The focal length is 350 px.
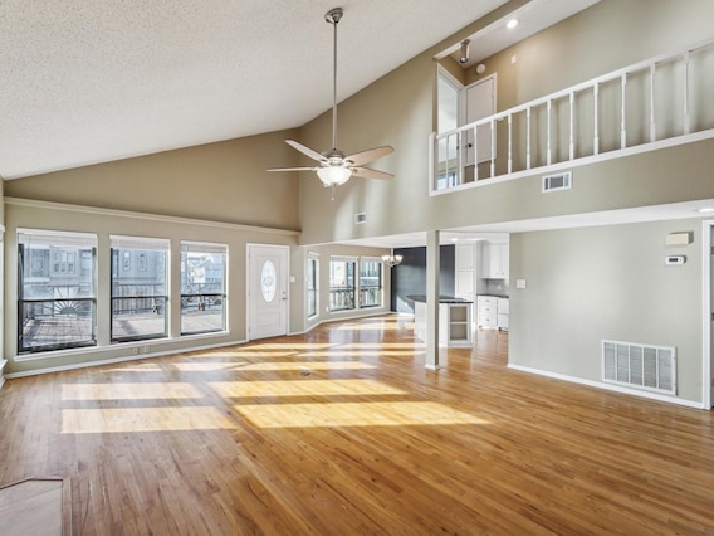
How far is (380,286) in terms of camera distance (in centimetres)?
1225

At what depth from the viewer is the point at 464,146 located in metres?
6.37

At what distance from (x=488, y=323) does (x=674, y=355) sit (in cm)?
532

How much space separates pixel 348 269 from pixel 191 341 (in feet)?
18.0

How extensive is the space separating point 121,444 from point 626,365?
570cm

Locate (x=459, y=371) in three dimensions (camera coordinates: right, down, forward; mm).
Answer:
(1570, 1590, 5421)

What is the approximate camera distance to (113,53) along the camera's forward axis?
251 cm

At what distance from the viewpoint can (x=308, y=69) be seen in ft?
15.8

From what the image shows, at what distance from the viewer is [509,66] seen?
5660mm

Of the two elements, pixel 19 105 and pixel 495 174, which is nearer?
pixel 19 105

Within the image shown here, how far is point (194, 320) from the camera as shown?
7.04 metres

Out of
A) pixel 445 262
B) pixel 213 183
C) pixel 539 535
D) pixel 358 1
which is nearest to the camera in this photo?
pixel 539 535

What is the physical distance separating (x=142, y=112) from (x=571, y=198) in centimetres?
484

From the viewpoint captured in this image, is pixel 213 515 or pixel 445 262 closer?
pixel 213 515

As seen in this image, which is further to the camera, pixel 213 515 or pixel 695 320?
pixel 695 320

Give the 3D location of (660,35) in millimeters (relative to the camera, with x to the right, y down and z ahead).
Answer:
(3418, -2612, 3991)

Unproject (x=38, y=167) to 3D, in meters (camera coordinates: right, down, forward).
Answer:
(-4.30, -1.35, 4.73)

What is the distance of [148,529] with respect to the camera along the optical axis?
2.09 m

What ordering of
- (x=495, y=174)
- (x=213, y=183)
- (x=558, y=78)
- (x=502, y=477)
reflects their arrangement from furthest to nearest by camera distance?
(x=213, y=183)
(x=495, y=174)
(x=558, y=78)
(x=502, y=477)

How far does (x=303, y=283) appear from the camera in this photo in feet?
28.7

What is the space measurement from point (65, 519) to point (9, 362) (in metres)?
4.15

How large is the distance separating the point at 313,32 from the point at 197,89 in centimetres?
142

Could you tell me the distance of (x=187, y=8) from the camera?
2410 mm
